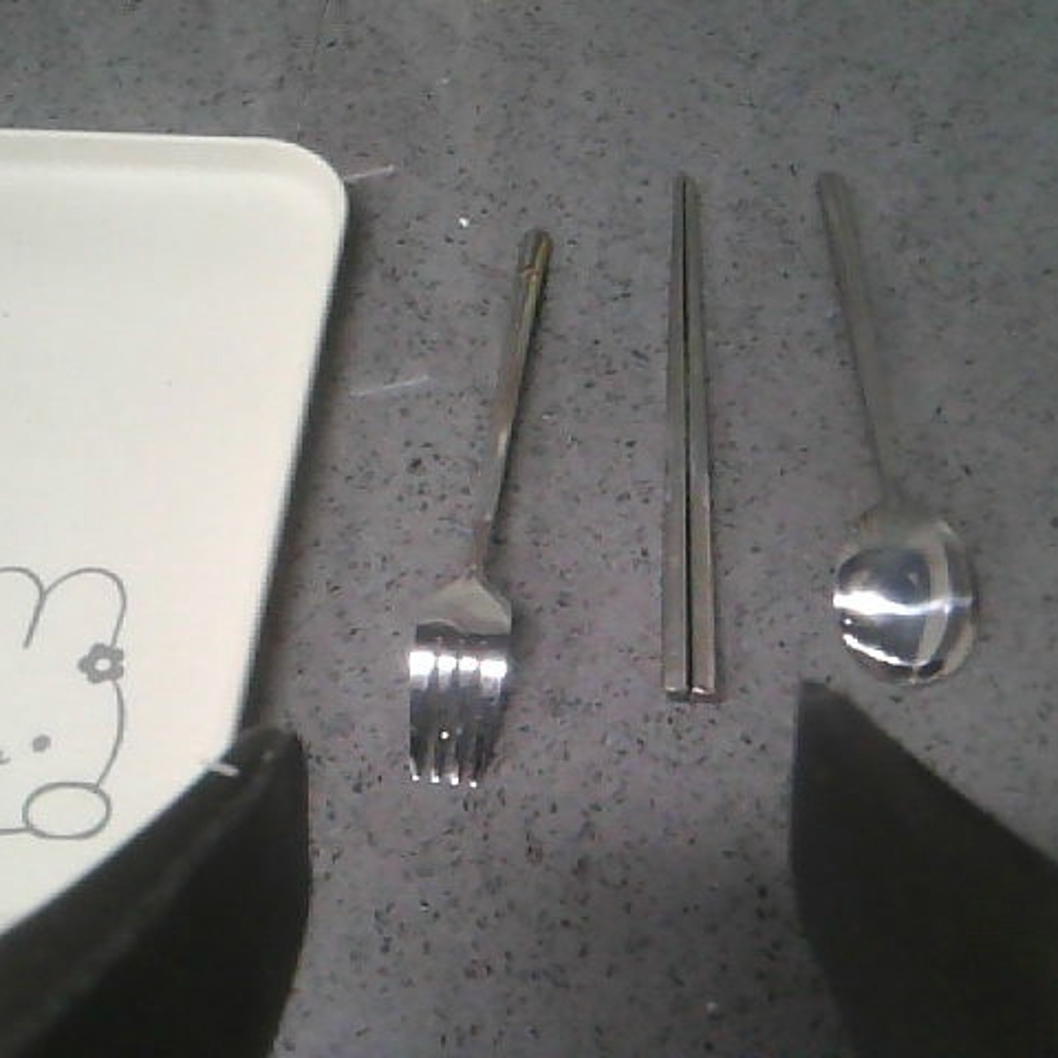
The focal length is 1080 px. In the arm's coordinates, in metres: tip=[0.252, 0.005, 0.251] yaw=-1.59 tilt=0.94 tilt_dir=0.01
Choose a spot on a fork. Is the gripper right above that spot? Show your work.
Fork: pixel (479, 574)
Where the gripper would land: (591, 1015)
Gap right in the image ≈ -0.027 m
Gap up in the image ≈ 0.108 m
Image right, in the arm's axes = (cos(yaw), sin(yaw)) = (cos(-1.59), sin(-1.59)) = (-0.019, -1.000)
Image up, in the arm's axes = (-sin(yaw), cos(yaw)) = (1.000, -0.019)
Move = gap right × image right + gap up × image up = -0.027 × (-0.019, -1.000) + 0.108 × (1.000, -0.019) = (0.109, 0.025) m
Target = tip + move = (0.252, 0.005) + (0.109, 0.025) = (0.361, 0.030) m
Length of the move = √(0.109² + 0.025²) = 0.112 m
Lined up (within 0.02 m)? 0.112 ≥ 0.02, so no
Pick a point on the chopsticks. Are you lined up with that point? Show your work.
Chopsticks: pixel (691, 441)
Where the gripper would land: (591, 1015)
Gap right in the image ≈ 0.034 m
Gap up in the image ≈ 0.150 m
Image right, in the arm's axes = (cos(yaw), sin(yaw)) = (cos(-1.59), sin(-1.59)) = (-0.019, -1.000)
Image up, in the arm's axes = (-sin(yaw), cos(yaw)) = (1.000, -0.019)
Move = gap right × image right + gap up × image up = 0.034 × (-0.019, -1.000) + 0.150 × (1.000, -0.019) = (0.149, -0.037) m
Target = tip + move = (0.252, 0.005) + (0.149, -0.037) = (0.401, -0.032) m
Length of the move = √(0.149² + (-0.037)²) = 0.154 m
Lined up (within 0.02 m)? 0.154 ≥ 0.02, so no
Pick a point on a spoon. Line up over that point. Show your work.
Spoon: pixel (893, 532)
Where the gripper would land: (591, 1015)
Gap right in the image ≈ 0.086 m
Gap up in the image ≈ 0.119 m
Image right, in the arm's axes = (cos(yaw), sin(yaw)) = (cos(-1.59), sin(-1.59)) = (-0.019, -1.000)
Image up, in the arm's axes = (-sin(yaw), cos(yaw)) = (1.000, -0.019)
Move = gap right × image right + gap up × image up = 0.086 × (-0.019, -1.000) + 0.119 × (1.000, -0.019) = (0.117, -0.088) m
Target = tip + move = (0.252, 0.005) + (0.117, -0.088) = (0.369, -0.083) m
Length of the move = √(0.117² + (-0.088)²) = 0.146 m
Lined up before the move (within 0.02 m)? 0.146 ≥ 0.02, so no
